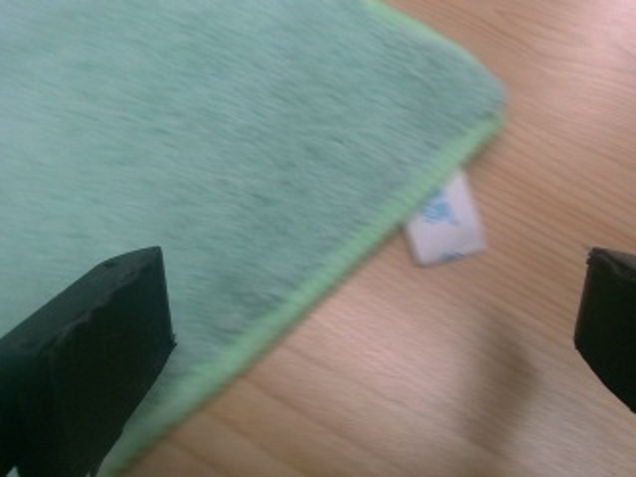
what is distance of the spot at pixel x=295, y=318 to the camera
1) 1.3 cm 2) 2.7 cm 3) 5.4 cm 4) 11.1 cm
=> 4
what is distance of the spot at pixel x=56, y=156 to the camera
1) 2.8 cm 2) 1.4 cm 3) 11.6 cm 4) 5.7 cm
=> 3
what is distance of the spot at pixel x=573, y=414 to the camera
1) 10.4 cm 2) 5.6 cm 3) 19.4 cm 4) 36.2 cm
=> 1
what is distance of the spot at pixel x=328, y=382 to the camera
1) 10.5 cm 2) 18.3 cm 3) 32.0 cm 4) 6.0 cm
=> 1
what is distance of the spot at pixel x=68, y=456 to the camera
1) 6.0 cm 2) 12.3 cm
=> 1
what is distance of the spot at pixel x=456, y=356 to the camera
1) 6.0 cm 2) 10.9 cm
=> 2
